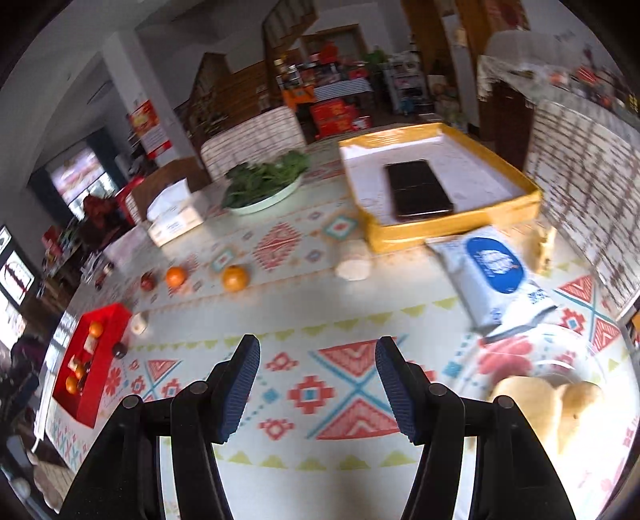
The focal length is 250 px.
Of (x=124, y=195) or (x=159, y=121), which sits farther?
(x=124, y=195)

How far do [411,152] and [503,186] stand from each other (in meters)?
0.202

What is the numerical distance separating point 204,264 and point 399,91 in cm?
394.3

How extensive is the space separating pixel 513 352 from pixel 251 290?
28.3 cm

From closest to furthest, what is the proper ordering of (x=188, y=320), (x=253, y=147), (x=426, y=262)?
(x=426, y=262) → (x=188, y=320) → (x=253, y=147)

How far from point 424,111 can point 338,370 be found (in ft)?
12.726

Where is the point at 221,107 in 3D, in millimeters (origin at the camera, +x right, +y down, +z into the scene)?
(-1593, -2835, 3173)

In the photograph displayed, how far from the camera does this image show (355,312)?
0.225 metres

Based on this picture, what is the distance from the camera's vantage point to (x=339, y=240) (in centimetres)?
30.1

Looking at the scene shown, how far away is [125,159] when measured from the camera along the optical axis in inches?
183.97

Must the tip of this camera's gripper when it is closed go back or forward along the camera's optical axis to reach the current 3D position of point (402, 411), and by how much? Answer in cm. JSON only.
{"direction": "back", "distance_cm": 5.7}

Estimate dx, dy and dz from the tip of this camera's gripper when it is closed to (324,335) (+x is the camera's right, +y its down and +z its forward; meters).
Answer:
(0.006, 0.017, 0.090)

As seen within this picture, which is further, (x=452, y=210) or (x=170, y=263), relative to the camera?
(x=170, y=263)

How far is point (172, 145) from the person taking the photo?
208.0 cm

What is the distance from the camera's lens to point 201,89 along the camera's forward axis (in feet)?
9.195

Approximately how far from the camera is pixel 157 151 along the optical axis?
2.084m

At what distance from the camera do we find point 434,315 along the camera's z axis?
0.193 meters

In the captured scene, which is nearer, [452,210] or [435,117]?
[452,210]

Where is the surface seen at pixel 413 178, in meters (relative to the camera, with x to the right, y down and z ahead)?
(0.144, -0.144, 0.322)

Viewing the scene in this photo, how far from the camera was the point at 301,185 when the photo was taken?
0.450 metres

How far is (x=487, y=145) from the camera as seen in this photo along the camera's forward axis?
171.4 centimetres

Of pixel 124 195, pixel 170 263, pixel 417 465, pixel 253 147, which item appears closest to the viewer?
pixel 417 465

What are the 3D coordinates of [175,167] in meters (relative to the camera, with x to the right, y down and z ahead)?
(-0.610, -0.473, 0.866)

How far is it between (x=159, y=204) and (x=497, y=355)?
64.7 cm

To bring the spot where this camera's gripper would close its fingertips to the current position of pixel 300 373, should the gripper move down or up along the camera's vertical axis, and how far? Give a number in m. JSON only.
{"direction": "down", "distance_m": 0.047}

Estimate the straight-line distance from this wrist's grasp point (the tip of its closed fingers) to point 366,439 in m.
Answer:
0.088

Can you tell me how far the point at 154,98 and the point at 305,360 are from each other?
10.073ft
